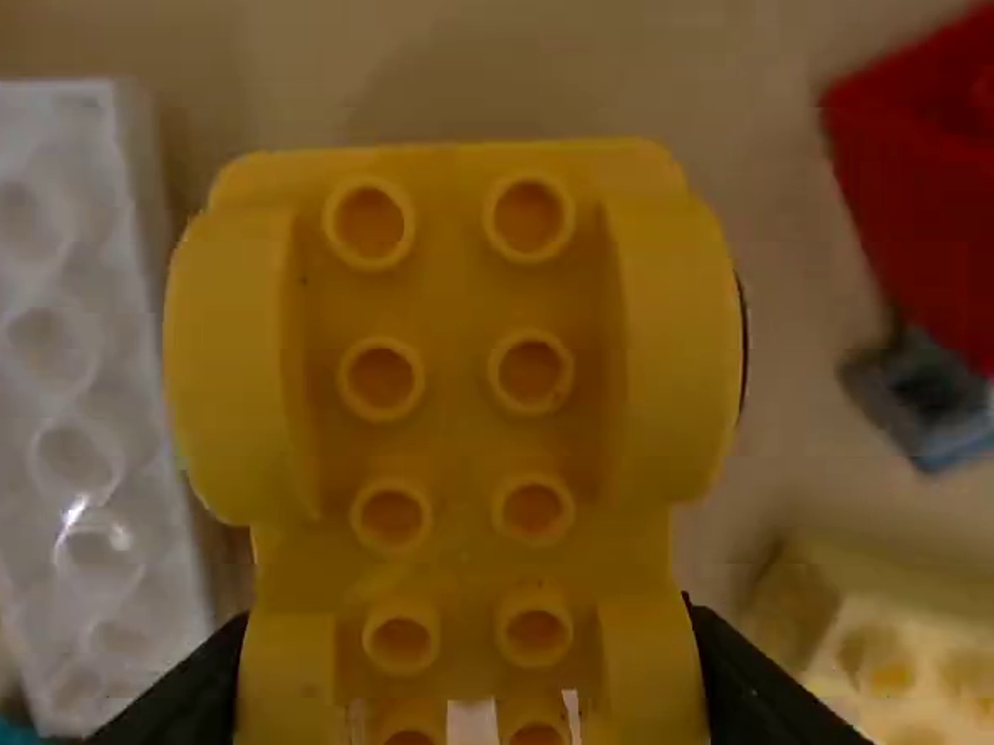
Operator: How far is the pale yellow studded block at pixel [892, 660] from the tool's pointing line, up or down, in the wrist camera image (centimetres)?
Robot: down: 0.6
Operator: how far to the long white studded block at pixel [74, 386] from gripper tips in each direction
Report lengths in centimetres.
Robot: left: 5.8, up: 3.4, forward: 1.6
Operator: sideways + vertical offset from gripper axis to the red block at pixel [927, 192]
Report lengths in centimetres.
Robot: right: 5.4, up: 6.2
